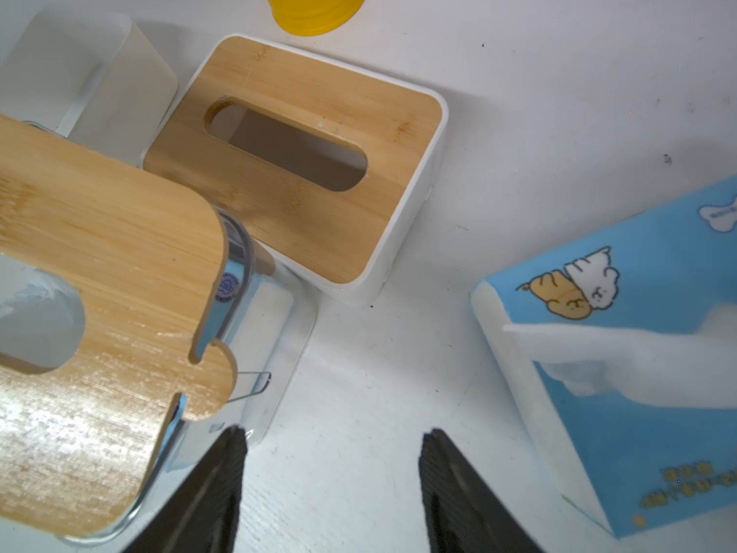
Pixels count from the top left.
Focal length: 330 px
sideways and up-down TCP shift to the wooden lid located at (x=325, y=226): 0.2 cm to the left / 2.4 cm up.
end effector approach offset of the wooden lid located at (x=325, y=226): 10.3 cm.
